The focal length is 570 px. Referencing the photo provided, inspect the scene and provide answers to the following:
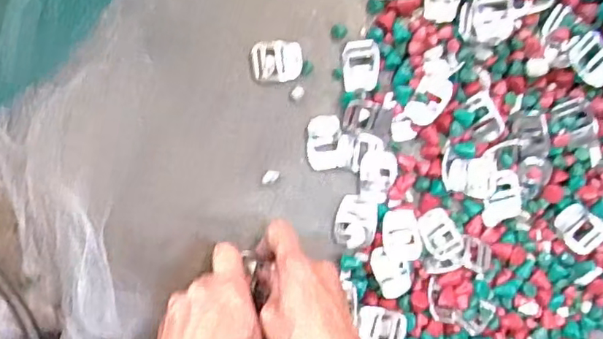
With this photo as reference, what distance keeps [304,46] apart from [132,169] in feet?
0.541

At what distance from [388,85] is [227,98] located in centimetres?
13.1

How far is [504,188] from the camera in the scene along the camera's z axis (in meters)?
0.467

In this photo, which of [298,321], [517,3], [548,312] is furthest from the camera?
[548,312]

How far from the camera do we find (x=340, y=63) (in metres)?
0.458

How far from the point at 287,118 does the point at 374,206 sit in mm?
99

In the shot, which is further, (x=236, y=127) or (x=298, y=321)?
(x=236, y=127)

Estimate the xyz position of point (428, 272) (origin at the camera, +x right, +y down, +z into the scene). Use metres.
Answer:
(0.103, 0.084, 0.463)

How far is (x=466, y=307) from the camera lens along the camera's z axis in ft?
1.488

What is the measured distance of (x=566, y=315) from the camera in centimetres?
48.4

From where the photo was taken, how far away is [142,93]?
415 mm

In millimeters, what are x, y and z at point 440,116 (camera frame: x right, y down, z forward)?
(114, -43, 464)

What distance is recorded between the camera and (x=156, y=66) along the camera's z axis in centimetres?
41.9

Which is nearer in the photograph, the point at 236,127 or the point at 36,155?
the point at 36,155

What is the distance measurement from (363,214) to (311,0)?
0.178 metres

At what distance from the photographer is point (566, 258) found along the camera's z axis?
47.5 centimetres

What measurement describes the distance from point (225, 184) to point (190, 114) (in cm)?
6.1

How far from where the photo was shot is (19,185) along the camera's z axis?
15.07 inches

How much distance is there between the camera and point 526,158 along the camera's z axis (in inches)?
18.51

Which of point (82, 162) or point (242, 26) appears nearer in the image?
point (82, 162)

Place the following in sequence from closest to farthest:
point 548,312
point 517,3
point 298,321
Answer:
1. point 298,321
2. point 517,3
3. point 548,312

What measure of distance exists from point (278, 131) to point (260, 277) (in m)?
0.115

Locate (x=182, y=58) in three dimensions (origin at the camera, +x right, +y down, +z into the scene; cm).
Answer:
(-9.0, -8.3, 42.8)
